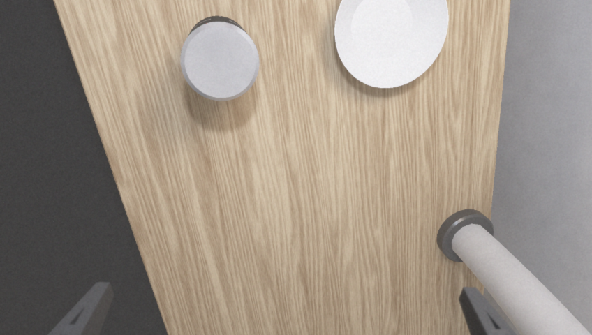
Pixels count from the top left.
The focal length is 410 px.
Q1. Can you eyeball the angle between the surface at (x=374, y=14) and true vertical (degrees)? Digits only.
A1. 90

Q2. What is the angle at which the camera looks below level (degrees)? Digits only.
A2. 64

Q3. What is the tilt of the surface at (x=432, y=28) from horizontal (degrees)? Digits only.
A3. 48

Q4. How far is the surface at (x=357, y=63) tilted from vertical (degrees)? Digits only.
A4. 43

